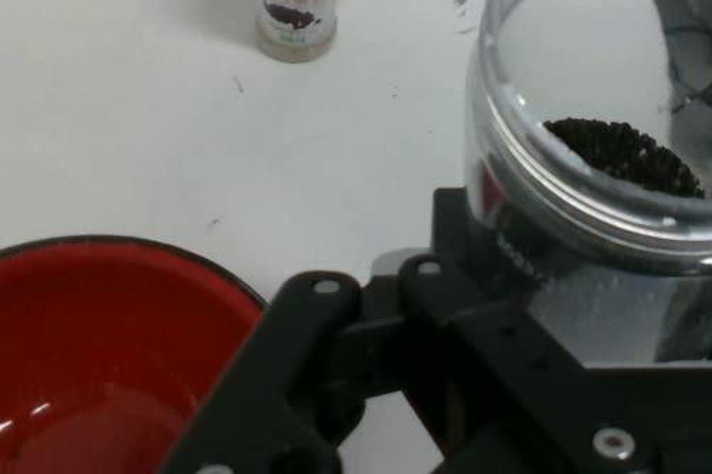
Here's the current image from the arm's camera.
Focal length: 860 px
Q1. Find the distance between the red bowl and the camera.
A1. 30.1 cm

